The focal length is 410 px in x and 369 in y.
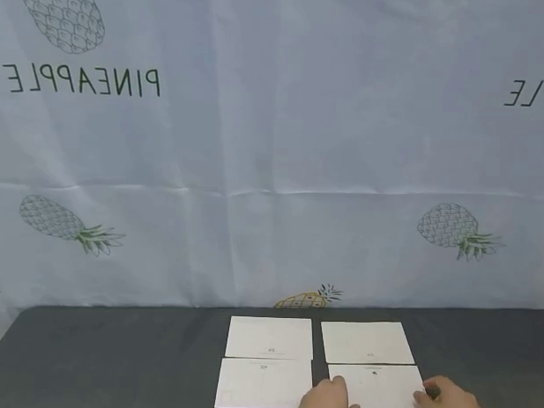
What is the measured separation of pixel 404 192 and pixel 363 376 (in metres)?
0.318

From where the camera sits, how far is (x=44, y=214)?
0.622m

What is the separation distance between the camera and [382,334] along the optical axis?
68.9 centimetres

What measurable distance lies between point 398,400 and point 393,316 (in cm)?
18.7

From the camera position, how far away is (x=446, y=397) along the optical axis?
493 millimetres

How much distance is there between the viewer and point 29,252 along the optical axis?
2.176 ft

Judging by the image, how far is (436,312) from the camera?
745 mm

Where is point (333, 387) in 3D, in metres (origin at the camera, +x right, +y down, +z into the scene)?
(0.082, 0.270, 0.515)

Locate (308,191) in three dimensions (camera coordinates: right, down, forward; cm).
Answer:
(5.4, -1.9, 59.9)

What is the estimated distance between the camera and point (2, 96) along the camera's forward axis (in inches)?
20.61

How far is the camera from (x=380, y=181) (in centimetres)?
59.6

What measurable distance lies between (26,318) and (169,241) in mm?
320

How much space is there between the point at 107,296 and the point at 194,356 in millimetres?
228

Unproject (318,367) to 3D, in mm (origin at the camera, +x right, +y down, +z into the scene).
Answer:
(75, 290, 623)

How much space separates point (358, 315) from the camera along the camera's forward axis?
0.715 m

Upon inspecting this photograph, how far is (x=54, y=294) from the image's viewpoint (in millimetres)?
724
